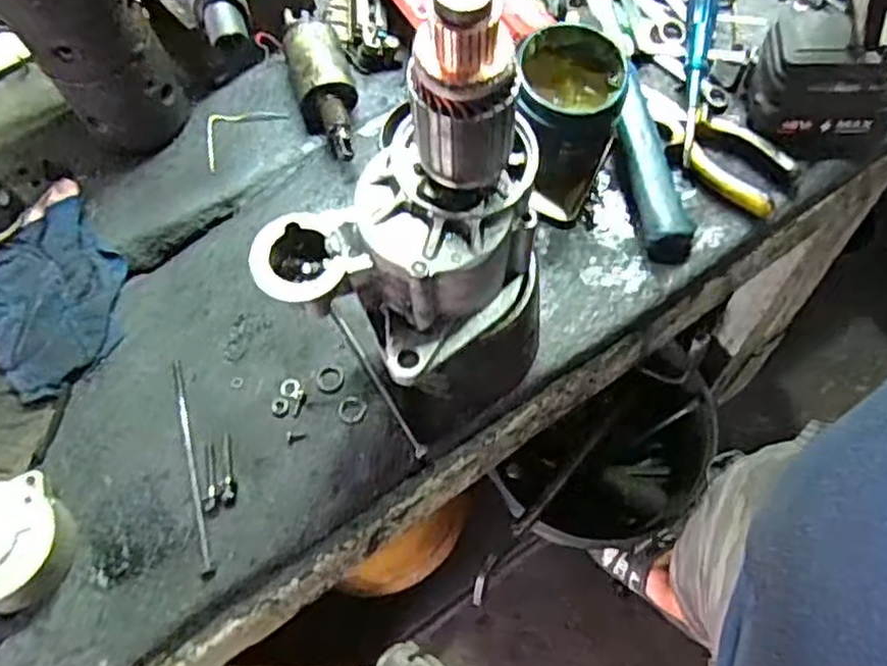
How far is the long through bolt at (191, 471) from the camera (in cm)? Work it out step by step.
Edges: (176, 364), (209, 578)
Real size: about 16.1 cm
Apparent size = sqrt((209 - 176)^2 + (578 - 364)^2) = 217 px
Focal length: about 740 px
Depth = focal length * real size / apparent size = 740 * 16.1 / 217 = 54.9 cm
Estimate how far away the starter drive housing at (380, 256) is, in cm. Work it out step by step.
Edges: (307, 311), (525, 121)
Real size: about 17.1 cm
Apparent size = sqrt((525 - 307)^2 + (311 - 121)^2) = 289 px
Depth = focal length * real size / apparent size = 740 * 17.1 / 289 = 43.8 cm
